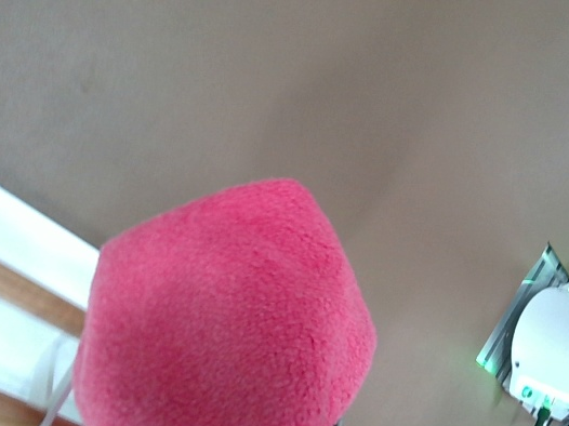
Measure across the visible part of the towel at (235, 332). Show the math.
Real span ~ 9.0 cm
Endpoints: (92, 284), (364, 376)
Span in pixels = sqrt((364 - 92)**2 + (376 - 284)**2) = 287 px
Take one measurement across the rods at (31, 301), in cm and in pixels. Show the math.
Real span ~ 1.2 cm
Endpoints: (27, 310), (40, 287)
Span in pixels = sqrt((40 - 27)**2 + (310 - 287)**2) = 26 px
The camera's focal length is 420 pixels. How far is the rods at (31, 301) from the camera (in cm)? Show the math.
Distance = focal length * real span / span in pixels = 420 * 1.2 / 26 = 19.4 cm
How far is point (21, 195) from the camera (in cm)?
27.0
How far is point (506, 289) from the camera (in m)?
0.55
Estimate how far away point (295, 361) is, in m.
0.12
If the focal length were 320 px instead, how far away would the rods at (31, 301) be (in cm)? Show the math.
Distance = focal length * real span / span in pixels = 320 * 1.2 / 26 = 14.8 cm
